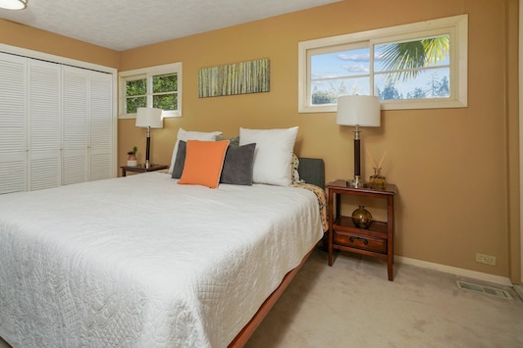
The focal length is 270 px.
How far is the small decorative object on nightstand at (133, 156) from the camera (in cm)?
398.0
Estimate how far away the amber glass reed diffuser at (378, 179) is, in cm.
230.9
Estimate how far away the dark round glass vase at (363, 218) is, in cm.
230.3
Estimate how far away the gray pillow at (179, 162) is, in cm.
274.0
